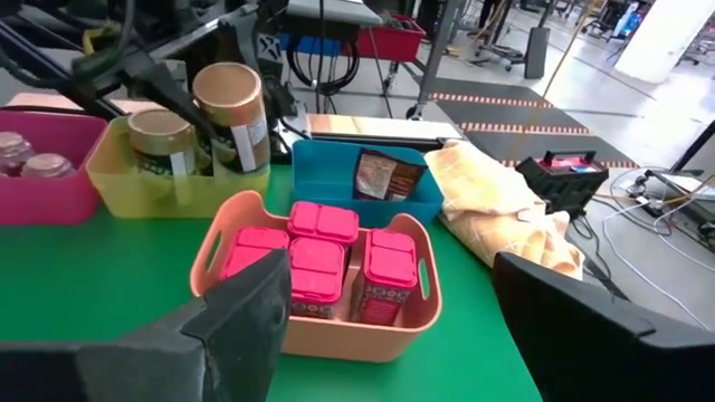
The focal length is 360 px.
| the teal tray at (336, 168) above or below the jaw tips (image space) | Above. |
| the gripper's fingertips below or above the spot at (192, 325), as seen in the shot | Above. |
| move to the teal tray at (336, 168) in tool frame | 5.0 cm to the left; 8.0 cm down; 40.9 cm forward. |
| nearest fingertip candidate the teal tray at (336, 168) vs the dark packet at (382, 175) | The dark packet. |
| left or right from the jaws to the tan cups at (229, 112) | Left. |
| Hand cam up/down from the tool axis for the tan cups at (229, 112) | Up. |
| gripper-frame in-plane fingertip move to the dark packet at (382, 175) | 1.2 cm to the right; 6.7 cm down. |
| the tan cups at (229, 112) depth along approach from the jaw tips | 22.8 cm. |
